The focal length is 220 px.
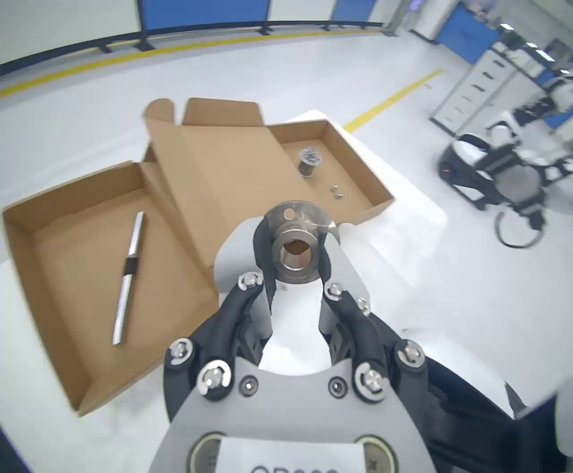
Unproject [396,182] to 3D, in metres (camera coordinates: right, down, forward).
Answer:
(0.373, -0.177, 0.673)

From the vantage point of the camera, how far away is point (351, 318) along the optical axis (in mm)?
77

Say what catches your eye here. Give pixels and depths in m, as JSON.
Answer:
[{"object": "hub", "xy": [308, 161], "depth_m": 0.534}, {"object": "rod", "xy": [129, 277], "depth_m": 0.351}, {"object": "flange", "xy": [298, 215], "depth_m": 0.133}]

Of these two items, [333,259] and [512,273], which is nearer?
[333,259]

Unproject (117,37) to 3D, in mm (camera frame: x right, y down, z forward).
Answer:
(-1207, -1487, 1433)

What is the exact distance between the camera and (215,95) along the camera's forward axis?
5.253 feet

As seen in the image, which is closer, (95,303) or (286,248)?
(286,248)

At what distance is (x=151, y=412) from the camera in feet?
0.987

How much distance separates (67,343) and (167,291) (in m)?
0.147

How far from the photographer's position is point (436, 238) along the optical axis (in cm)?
59.7

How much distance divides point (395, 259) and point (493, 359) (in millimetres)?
1328

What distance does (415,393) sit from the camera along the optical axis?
0.202 ft

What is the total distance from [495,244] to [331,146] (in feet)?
6.191

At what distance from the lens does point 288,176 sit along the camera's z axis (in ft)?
1.549

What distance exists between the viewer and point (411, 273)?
20.26 inches

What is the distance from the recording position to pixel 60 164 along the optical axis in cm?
103.0

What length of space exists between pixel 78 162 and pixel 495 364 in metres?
2.584

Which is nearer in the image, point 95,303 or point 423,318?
point 95,303
